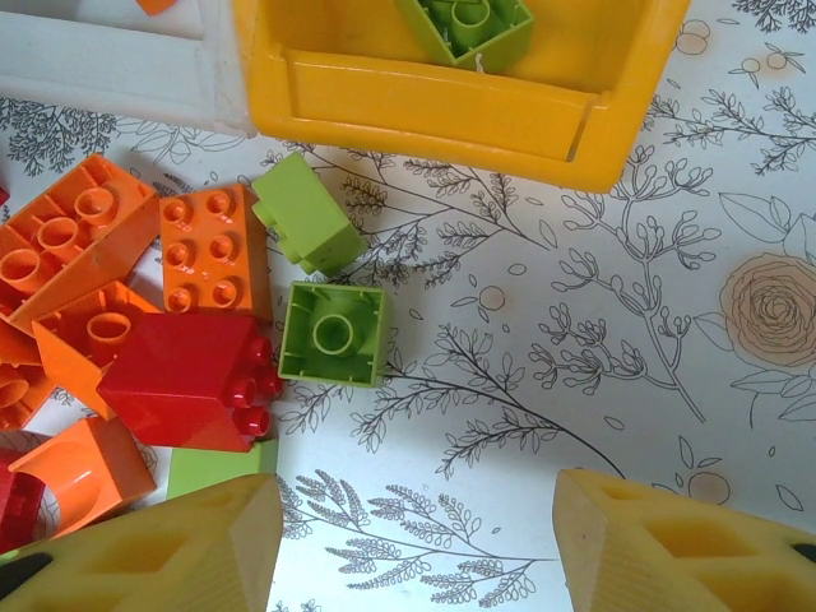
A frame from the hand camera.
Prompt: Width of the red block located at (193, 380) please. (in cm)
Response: 5.3

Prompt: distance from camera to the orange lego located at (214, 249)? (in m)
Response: 0.171

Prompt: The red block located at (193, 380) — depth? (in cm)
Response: 14.3

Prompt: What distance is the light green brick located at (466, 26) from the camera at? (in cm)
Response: 16.9

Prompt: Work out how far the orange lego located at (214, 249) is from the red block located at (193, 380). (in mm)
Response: 50

